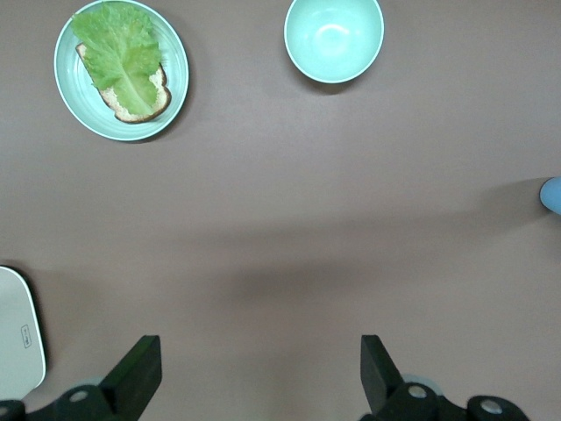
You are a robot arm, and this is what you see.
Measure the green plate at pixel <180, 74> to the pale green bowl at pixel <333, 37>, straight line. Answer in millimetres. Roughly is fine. About 235 mm apart.
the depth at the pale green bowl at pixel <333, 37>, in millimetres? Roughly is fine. The depth is 499 mm.
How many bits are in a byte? A byte normally has eight bits.
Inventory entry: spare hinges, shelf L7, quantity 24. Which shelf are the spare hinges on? The spare hinges are on shelf L7.
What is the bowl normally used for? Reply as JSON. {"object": "bowl", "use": "holding food or liquids"}
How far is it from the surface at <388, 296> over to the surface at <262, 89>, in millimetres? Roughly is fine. Roughly 397 mm in a straight line.
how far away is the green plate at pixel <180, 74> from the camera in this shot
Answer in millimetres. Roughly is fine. Roughly 508 mm from the viewpoint.
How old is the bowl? I can't tell the bowl's age from the photo.
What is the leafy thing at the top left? It is a lettuce leaf.
